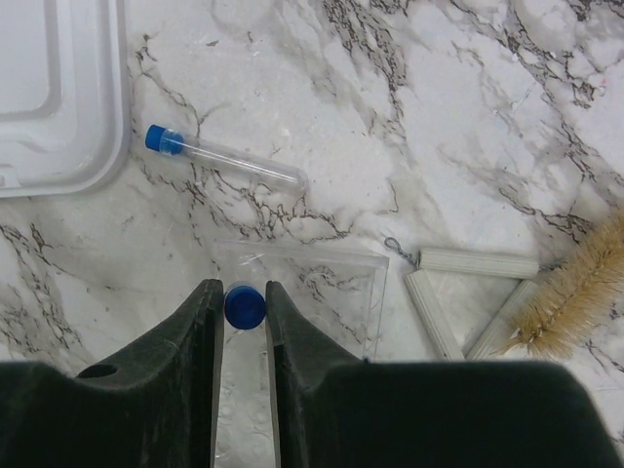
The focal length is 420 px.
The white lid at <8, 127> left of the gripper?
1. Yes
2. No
1

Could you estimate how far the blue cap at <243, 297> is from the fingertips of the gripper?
0.8 cm

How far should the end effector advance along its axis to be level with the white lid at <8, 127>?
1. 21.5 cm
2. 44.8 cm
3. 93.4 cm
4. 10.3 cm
4

